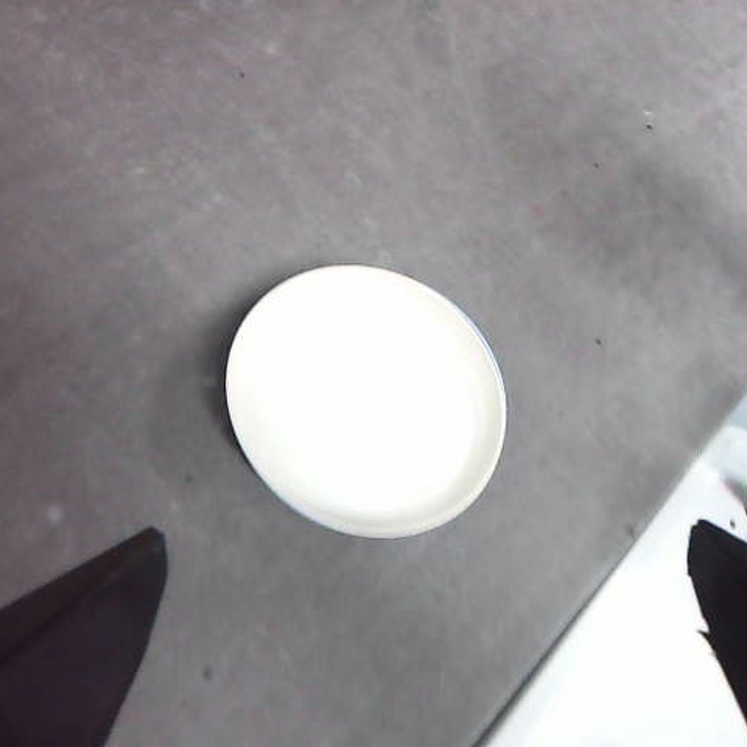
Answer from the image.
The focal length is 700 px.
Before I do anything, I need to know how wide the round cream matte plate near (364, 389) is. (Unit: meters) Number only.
0.200
